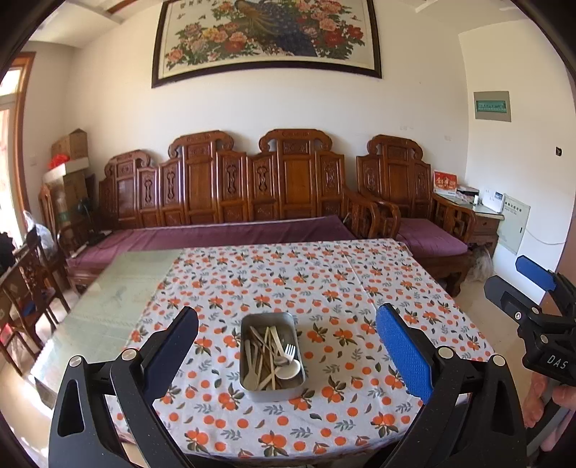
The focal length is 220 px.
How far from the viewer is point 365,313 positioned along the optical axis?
0.572 metres

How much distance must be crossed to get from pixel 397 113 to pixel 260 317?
1.808m

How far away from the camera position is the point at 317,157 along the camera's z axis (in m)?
1.490

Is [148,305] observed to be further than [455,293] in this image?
No

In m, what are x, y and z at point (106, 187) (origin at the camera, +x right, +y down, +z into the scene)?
(-1.606, -0.514, 1.429)

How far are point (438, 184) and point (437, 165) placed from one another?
0.194 meters

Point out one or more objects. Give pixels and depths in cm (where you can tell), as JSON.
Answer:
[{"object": "carved wooden sofa", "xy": [231, 202], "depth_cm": 153.2}, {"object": "armchair", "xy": [414, 209], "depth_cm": 159.6}, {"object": "metal box", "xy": [249, 391], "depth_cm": 32.4}, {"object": "orange-patterned tablecloth", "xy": [324, 288], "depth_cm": 68.1}, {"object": "glass-topped table", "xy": [119, 288]}]

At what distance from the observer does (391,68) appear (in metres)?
1.229

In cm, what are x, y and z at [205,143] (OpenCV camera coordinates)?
(-60.2, -74.2, 141.4)

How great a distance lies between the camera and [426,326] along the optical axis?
1.624ft

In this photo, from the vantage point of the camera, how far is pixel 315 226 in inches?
56.23

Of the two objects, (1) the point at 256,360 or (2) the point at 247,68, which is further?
(2) the point at 247,68

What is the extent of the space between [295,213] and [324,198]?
238 millimetres

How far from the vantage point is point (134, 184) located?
57.16 inches

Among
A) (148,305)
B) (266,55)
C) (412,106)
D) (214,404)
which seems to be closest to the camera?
(214,404)

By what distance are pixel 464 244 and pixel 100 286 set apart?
1.971 m

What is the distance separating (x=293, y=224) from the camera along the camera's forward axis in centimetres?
146.5

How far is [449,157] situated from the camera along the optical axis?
1541mm
